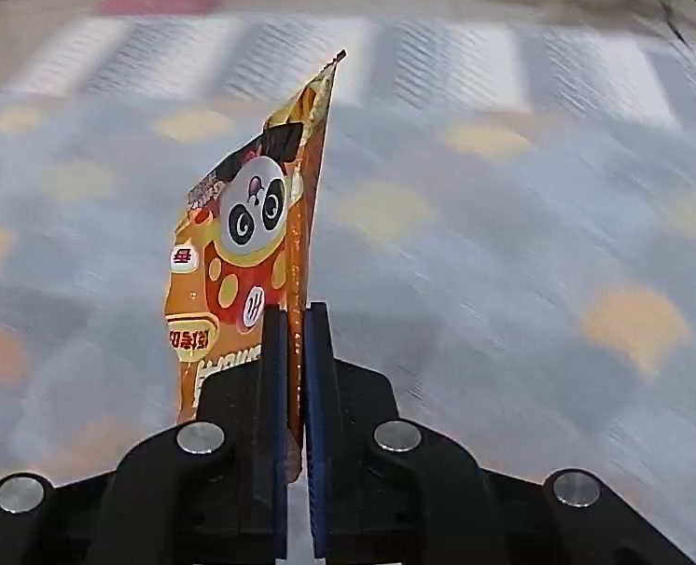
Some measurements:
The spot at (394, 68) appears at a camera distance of 41.3 centimeters.
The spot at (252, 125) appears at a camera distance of 36.5 centimeters.
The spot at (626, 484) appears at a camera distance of 21.2 centimeters.
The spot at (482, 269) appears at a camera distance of 28.6 centimeters.
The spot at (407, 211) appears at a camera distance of 31.4 centimeters.
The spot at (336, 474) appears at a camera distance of 7.8 centimeters.
